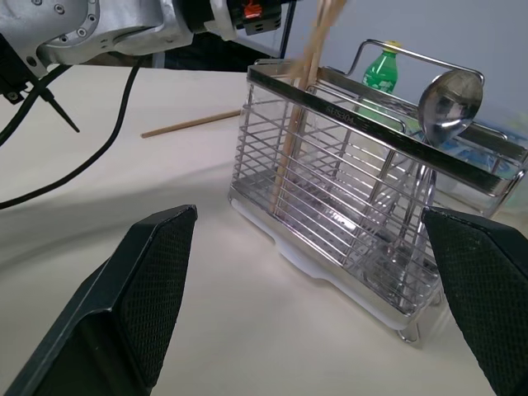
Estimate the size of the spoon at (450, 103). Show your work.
Physical size ≈ 4.0 cm
Opposite edges: (433, 81), (467, 126)
Size in the image = √((467 - 433)² + (126 - 81)²) = 56 px
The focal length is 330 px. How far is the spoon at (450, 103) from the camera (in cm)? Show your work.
Distance from the camera = focal length × physical size / size in the image = 330 × 4.0 / 56 = 23.6 cm
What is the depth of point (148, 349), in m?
0.067
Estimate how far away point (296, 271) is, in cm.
28.9
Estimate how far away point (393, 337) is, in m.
0.249
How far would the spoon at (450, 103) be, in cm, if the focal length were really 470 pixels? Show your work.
Distance from the camera = focal length × physical size / size in the image = 470 × 4.0 / 56 = 33.6 cm
